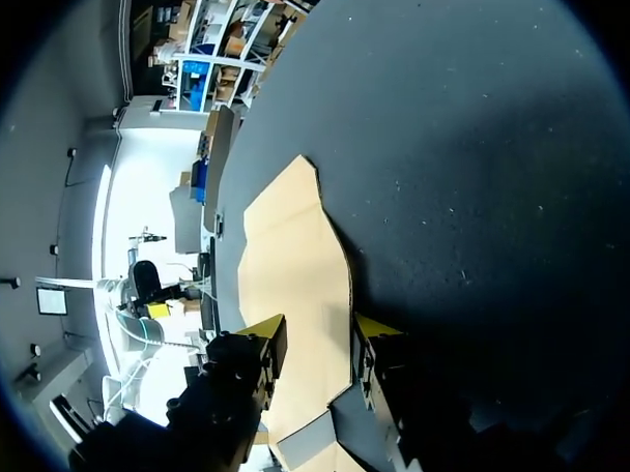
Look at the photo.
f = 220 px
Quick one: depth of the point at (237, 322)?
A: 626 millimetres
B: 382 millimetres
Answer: B
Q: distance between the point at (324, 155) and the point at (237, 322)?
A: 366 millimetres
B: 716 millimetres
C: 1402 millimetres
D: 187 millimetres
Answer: A
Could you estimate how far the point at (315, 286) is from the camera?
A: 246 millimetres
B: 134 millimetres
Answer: B
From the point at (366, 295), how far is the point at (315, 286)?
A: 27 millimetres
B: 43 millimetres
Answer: B
